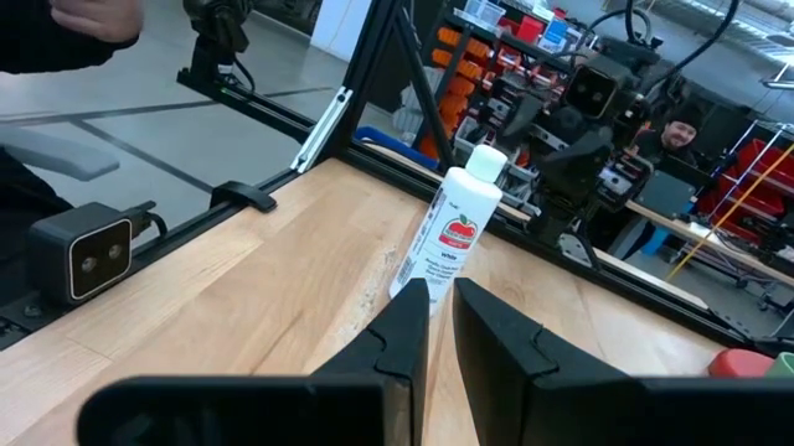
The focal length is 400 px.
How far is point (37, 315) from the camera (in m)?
0.225
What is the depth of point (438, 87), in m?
2.480
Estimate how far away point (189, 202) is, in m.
1.828
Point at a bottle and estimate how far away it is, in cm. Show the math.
Location: (453, 236)
Edge pixels: (426, 215), (477, 240)
Size in pixels = sqrt((477 - 426)**2 + (240 - 215)**2) = 57 px
Physical size ~ 4.7 cm
Distance = focal length * physical size / size in pixels = 400 * 4.7 / 57 = 33.0 cm
